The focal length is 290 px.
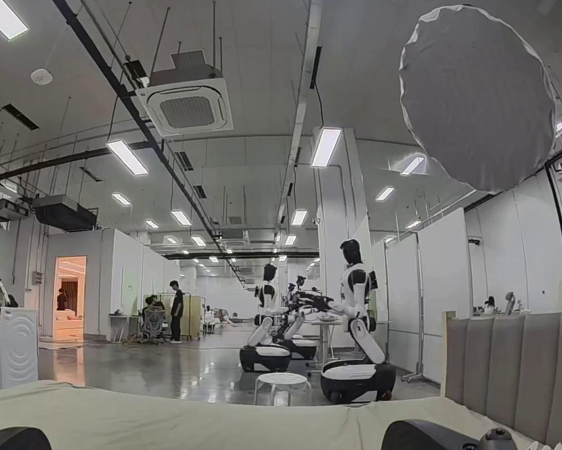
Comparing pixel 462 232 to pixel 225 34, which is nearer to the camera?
pixel 462 232

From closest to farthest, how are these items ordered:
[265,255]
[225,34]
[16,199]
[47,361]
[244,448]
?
[244,448], [47,361], [225,34], [16,199], [265,255]

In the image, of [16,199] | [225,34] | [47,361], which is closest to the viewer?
[47,361]

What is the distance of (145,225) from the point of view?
28.185 ft

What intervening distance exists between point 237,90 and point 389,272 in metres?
4.509

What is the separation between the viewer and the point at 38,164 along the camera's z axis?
430.6 cm

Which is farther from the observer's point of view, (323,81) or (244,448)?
(323,81)

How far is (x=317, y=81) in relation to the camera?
5650mm

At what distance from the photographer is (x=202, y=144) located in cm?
751.4

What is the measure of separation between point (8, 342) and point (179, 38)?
5.120 metres

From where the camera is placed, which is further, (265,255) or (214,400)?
(265,255)

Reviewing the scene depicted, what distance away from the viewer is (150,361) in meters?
4.428

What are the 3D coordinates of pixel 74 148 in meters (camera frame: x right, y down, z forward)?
(-5.078, -2.275, 6.115)

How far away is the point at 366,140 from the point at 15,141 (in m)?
9.211

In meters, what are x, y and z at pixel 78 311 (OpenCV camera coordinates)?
(-5.518, 2.199, 6.358)

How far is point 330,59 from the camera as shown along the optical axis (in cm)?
507.2

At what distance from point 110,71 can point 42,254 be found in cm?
641.2

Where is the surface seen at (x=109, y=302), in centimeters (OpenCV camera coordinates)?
(-438.7, 189.8, 639.8)

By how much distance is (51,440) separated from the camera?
441 mm

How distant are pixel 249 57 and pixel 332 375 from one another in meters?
5.209

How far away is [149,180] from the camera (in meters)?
8.399

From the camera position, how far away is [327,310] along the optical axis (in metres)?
2.601

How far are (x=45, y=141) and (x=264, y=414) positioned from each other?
317.80 inches
